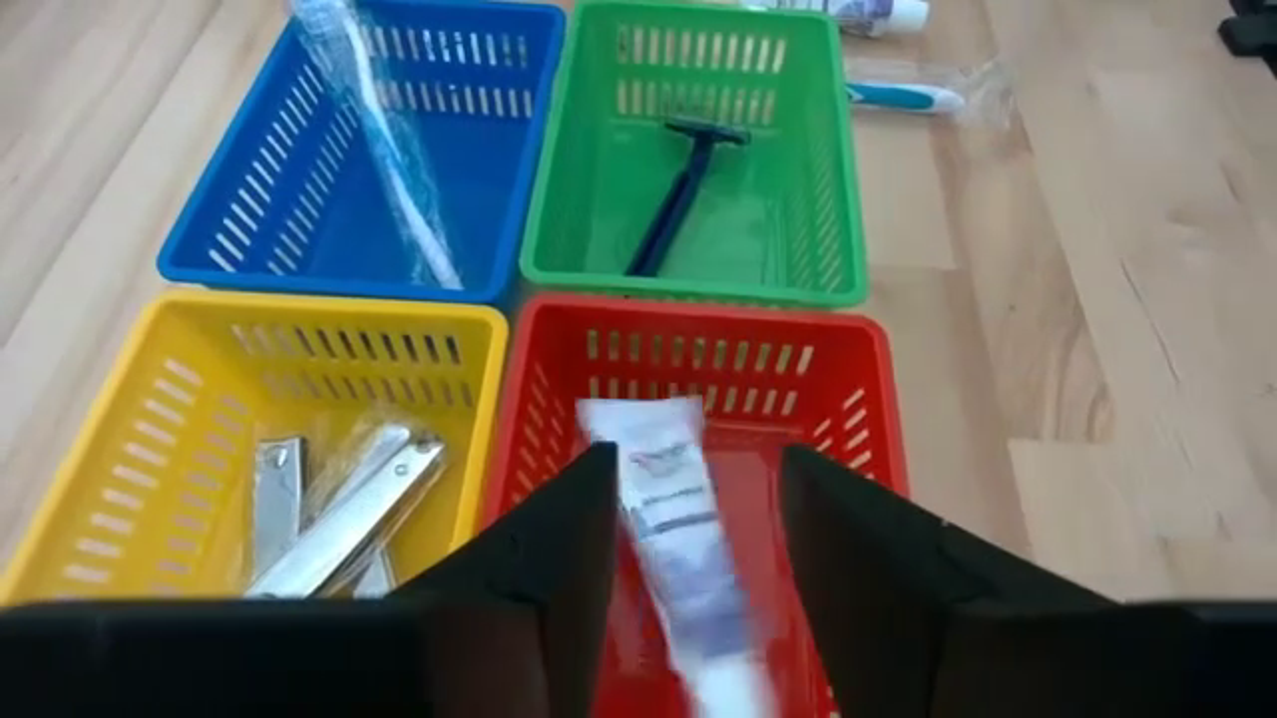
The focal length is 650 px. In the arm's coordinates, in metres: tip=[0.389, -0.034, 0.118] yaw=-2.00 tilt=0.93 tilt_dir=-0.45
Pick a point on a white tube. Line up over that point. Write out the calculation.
White tube: pixel (669, 523)
Where the gripper would land: (667, 623)
Error right in the image ≈ -0.002 m
Error up in the image ≈ 0.018 m
Image right, in the arm's axes = (cos(yaw), sin(yaw)) = (cos(-2.00), sin(-2.00)) = (-0.416, -0.909)
Image up, in the arm's axes = (-sin(yaw), cos(yaw)) = (0.909, -0.416)
Move = error right * image right + error up * image up = -0.002 * (-0.416, -0.909) + 0.018 * (0.909, -0.416) = (0.017, -0.006) m
New position = tip + move = (0.389, -0.034) + (0.017, -0.006) = (0.406, -0.040) m
Length of the move = sqrt(0.017^2 + (-0.006)^2) = 0.018 m
Lined up before the move (within 0.02 m)? 0.018 < 0.02, so yes
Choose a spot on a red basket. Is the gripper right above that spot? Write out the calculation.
Red basket: pixel (839, 399)
Where the gripper would land: (667, 623)
Error right in the image ≈ 0.054 m
Error up in the image ≈ 0.061 m
Image right, in the arm's axes = (cos(yaw), sin(yaw)) = (cos(-2.00), sin(-2.00)) = (-0.416, -0.909)
Image up, in the arm's axes = (-sin(yaw), cos(yaw)) = (0.909, -0.416)
Move = error right * image right + error up * image up = 0.054 * (-0.416, -0.909) + 0.061 * (0.909, -0.416) = (0.033, -0.074) m
New position = tip + move = (0.389, -0.034) + (0.033, -0.074) = (0.422, -0.108) m
Length of the move = sqrt(0.033^2 + (-0.074)^2) = 0.081 m
Lined up (within 0.02 m)? 0.081 >= 0.02, so no
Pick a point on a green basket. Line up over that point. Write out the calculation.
Green basket: pixel (819, 220)
Where the gripper would land: (667, 623)
Error right in the image ≈ 0.058 m
Error up in the image ≈ 0.139 m
Image right, in the arm's axes = (cos(yaw), sin(yaw)) = (cos(-2.00), sin(-2.00)) = (-0.416, -0.909)
Image up, in the arm's axes = (-sin(yaw), cos(yaw)) = (0.909, -0.416)
Move = error right * image right + error up * image up = 0.058 * (-0.416, -0.909) + 0.139 * (0.909, -0.416) = (0.102, -0.111) m
New position = tip + move = (0.389, -0.034) + (0.102, -0.111) = (0.491, -0.145) m
Length of the move = sqrt(0.102^2 + (-0.111)^2) = 0.151 m
Lined up before the move (within 0.02 m)? 0.151 >= 0.02, so no
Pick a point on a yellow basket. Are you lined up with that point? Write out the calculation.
Yellow basket: pixel (190, 431)
Where the gripper would land: (667, 623)
Error right in the image ≈ -0.155 m
Error up in the image ≈ 0.050 m
Image right, in the arm's axes = (cos(yaw), sin(yaw)) = (cos(-2.00), sin(-2.00)) = (-0.416, -0.909)
Image up, in the arm's axes = (-sin(yaw), cos(yaw)) = (0.909, -0.416)
Move = error right * image right + error up * image up = -0.155 * (-0.416, -0.909) + 0.050 * (0.909, -0.416) = (0.110, 0.120) m
New position = tip + move = (0.389, -0.034) + (0.110, 0.120) = (0.499, 0.086) m
Length of the move = sqrt(0.110^2 + 0.120^2) = 0.163 m
Lined up (within 0.02 m)? 0.163 >= 0.02, so no
